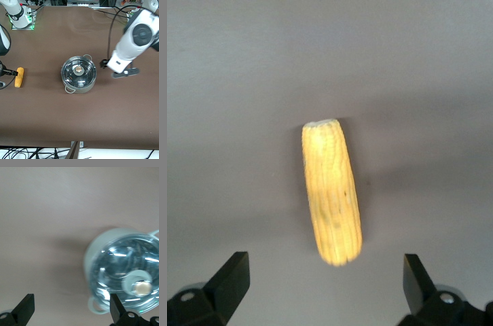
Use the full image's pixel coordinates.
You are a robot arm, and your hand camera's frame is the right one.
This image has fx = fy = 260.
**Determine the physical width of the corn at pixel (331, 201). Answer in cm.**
about 4.8 centimeters

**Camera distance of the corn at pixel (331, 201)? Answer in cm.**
about 25.1 centimeters

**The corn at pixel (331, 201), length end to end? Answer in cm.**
about 15.1 centimeters

